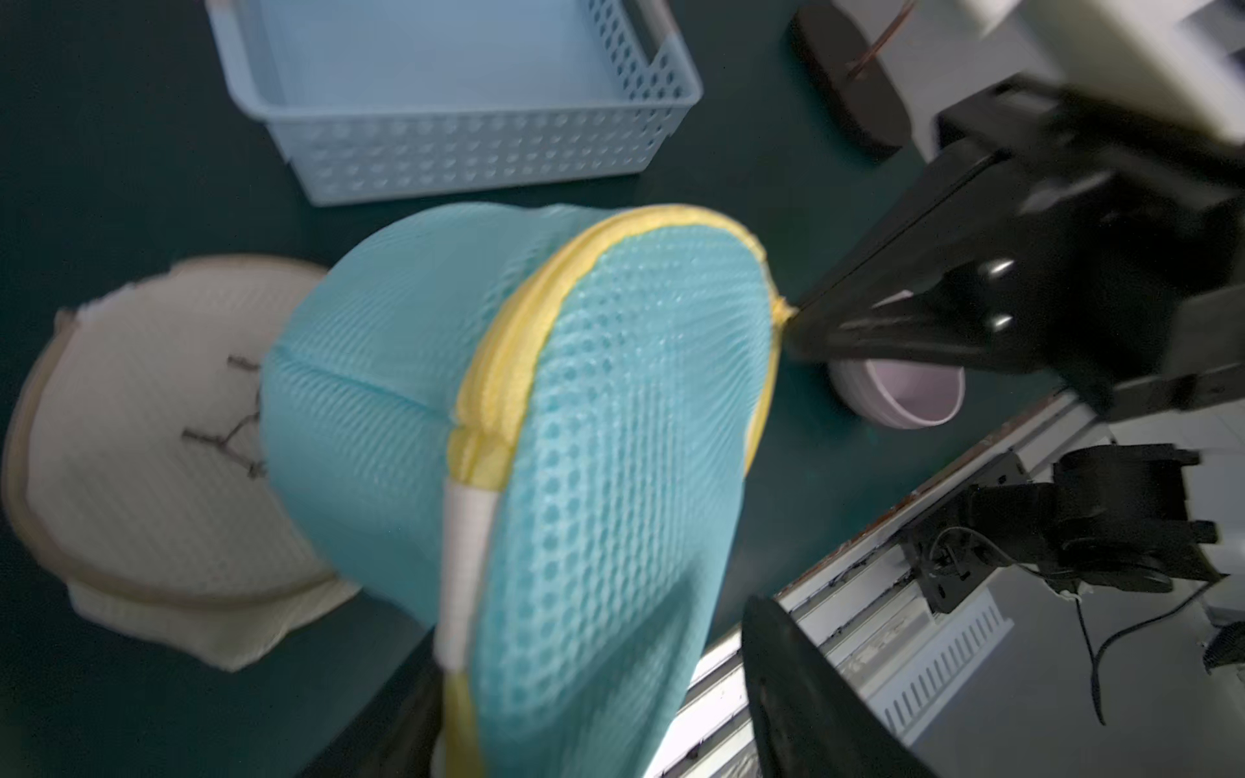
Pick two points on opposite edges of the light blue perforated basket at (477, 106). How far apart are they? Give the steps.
Physical size: about 28.0 cm
Edge pixels: (236, 102), (694, 102)
Apparent size = 694 - 236 = 458 px
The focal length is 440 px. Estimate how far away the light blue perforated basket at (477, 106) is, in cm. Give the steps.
Distance from the camera = focal length * physical size / apparent size = 440 * 28.0 / 458 = 26.9 cm
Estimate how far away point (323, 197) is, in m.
0.284
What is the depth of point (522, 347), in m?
0.067
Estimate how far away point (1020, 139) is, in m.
0.123
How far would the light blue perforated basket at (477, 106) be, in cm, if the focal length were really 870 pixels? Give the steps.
Distance from the camera = focal length * physical size / apparent size = 870 * 28.0 / 458 = 53.2 cm
